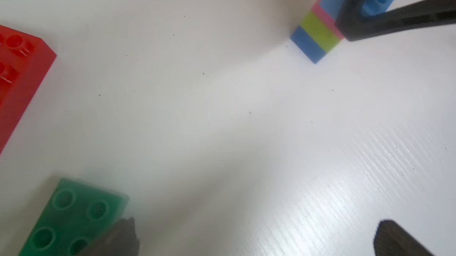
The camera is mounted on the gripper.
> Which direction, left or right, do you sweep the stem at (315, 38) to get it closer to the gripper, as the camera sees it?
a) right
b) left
b) left
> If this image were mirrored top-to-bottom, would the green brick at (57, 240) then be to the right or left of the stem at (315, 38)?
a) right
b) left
b) left
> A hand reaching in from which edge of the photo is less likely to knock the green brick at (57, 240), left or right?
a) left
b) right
b) right
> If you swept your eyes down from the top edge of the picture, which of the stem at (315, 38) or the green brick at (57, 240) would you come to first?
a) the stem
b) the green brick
a) the stem
